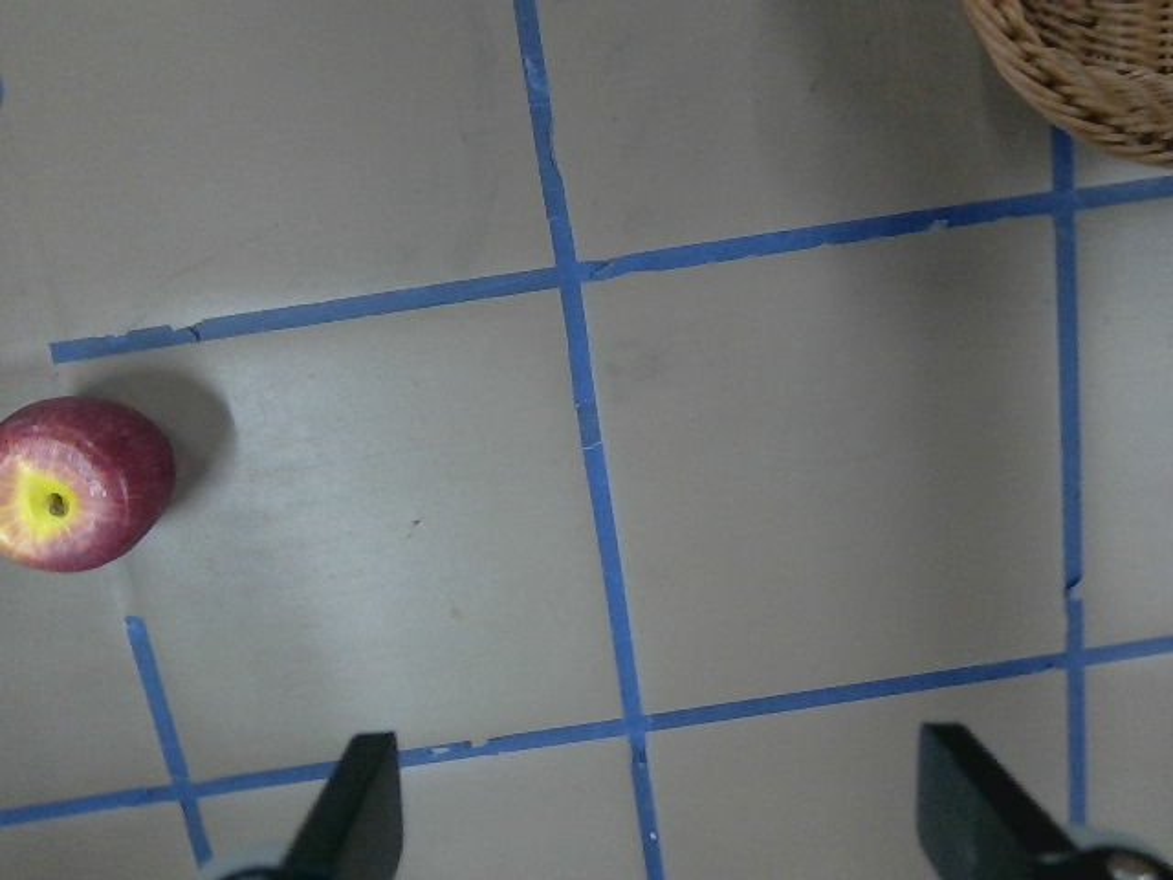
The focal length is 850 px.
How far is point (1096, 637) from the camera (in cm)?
45.1
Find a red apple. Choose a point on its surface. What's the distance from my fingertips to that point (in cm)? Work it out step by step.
Where the fingertips would meet: pixel (652, 747), depth ≈ 16.0 cm
Red apple: pixel (87, 466), depth ≈ 35.6 cm
Ahead = object depth − fingertip depth = 35.6 − 16.0 = 19.6 cm
Right of the fingertips ≈ -22.2 cm
Down from the fingertips ≈ -4.7 cm
Distance = √(ahead² + right² + down²) = √(19.6² + (-22.2)² + (-4.7)²) = 30.0 cm
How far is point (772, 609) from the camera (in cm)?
44.3
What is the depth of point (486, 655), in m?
0.445
